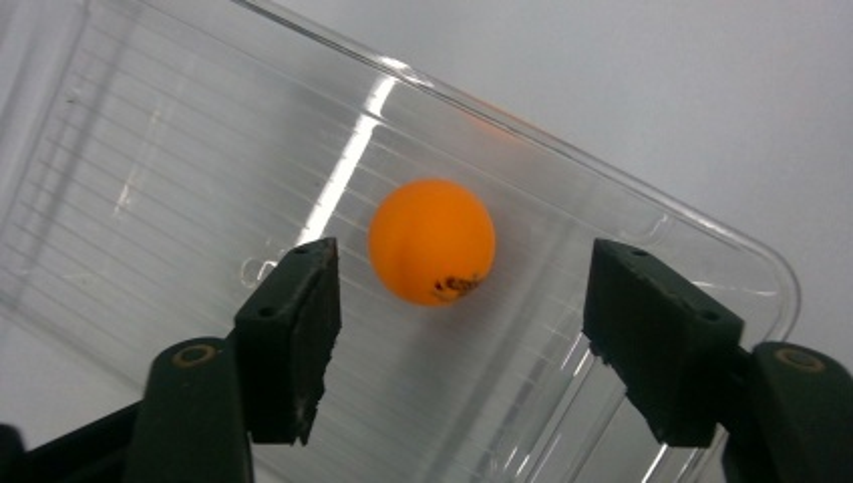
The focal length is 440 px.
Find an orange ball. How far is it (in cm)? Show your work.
Pixel: (431, 236)
Opposite edges: (369, 242), (493, 242)
Span in the image = 493 - 369 = 124 px
Physical span ~ 3.9 cm
Distance = focal length * physical span / span in the image = 440 * 3.9 / 124 = 13.8 cm
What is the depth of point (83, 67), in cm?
18.8
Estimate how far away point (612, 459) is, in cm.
15.8
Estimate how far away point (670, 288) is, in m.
0.076
